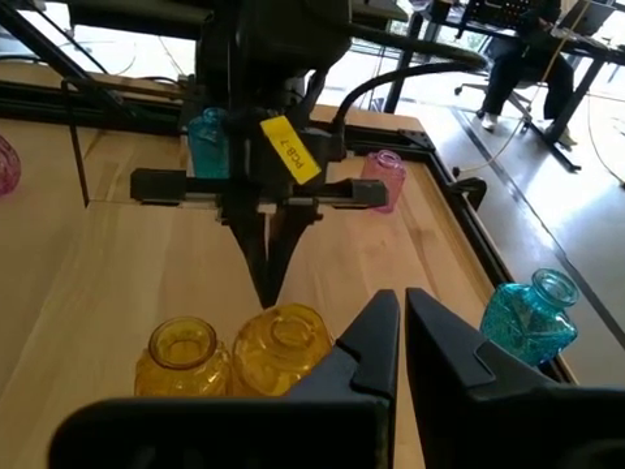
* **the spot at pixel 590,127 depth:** 356.3 centimeters
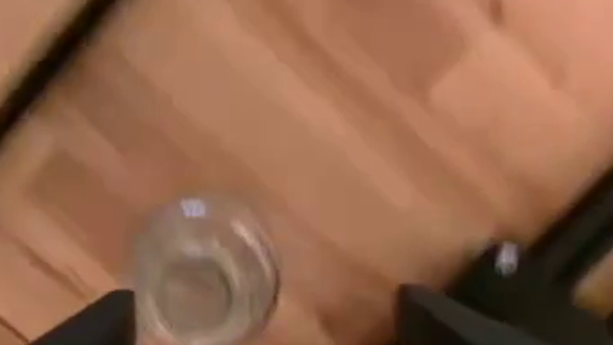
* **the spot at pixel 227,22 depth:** 27.0 centimeters
